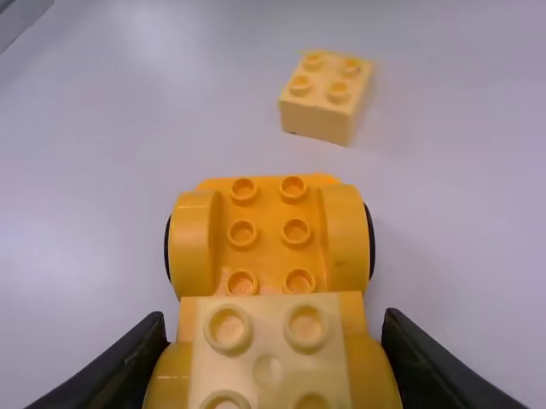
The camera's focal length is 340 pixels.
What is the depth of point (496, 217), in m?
0.119
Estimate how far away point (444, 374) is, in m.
0.063
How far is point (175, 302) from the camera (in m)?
0.118
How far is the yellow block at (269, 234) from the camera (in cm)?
8.9
